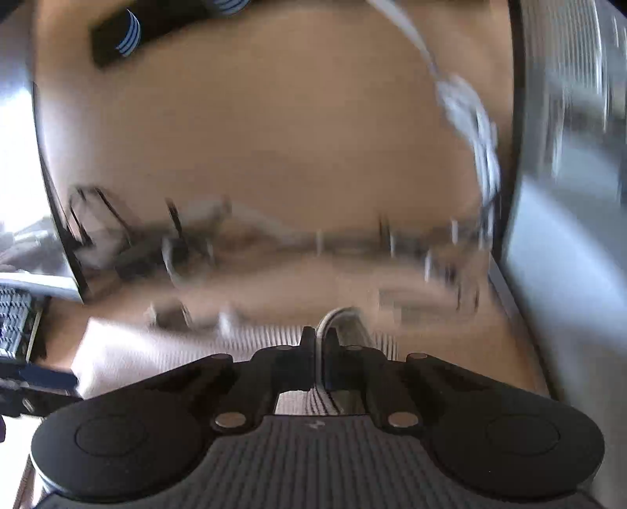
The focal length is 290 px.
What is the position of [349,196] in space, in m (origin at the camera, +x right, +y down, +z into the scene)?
(0.033, -0.077, 0.315)

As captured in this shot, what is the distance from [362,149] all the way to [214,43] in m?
0.200

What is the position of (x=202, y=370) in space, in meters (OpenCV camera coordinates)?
(-0.034, 0.030, 0.076)

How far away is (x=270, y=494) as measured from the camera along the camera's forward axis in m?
0.037

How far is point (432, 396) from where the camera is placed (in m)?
0.067

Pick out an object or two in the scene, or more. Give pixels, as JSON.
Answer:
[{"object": "keyboard", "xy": [15, 317]}]

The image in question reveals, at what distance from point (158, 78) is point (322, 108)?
196 millimetres

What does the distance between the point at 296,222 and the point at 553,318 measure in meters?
0.279

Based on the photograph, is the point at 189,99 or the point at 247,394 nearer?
the point at 247,394

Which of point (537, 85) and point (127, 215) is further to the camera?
point (127, 215)

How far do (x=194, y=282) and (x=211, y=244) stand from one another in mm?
51

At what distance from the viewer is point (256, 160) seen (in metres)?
0.299

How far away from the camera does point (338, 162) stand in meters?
0.296

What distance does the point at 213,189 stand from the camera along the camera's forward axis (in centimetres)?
31.7

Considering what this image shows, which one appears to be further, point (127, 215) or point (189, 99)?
point (127, 215)

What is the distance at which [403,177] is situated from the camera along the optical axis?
29.9 cm

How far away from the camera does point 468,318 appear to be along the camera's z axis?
0.231 m

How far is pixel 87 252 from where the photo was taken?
0.349 metres
